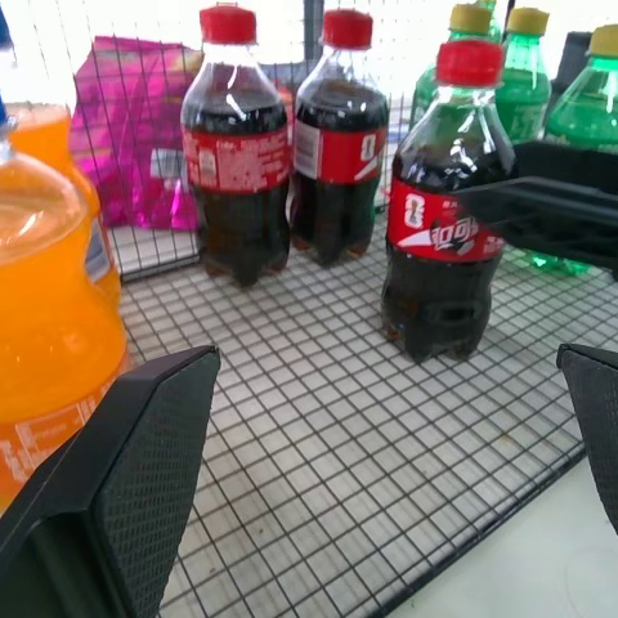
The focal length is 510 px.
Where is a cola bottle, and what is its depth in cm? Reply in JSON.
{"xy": [444, 256], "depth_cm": 24.3}
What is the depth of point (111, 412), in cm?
7.0
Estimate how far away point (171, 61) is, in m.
0.40
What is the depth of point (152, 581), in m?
0.07
